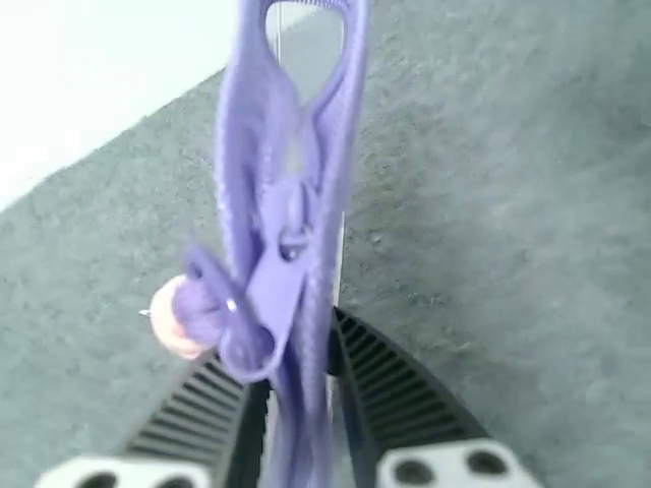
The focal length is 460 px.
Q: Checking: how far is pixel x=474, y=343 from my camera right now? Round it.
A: 29 centimeters
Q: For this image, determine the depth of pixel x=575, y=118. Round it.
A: 34 centimeters
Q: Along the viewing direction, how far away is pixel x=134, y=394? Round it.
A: 33 centimeters
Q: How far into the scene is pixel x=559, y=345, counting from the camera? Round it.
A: 27 centimeters
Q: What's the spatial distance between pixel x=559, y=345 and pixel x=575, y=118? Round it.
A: 18 centimeters
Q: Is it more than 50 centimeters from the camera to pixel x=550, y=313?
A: nope
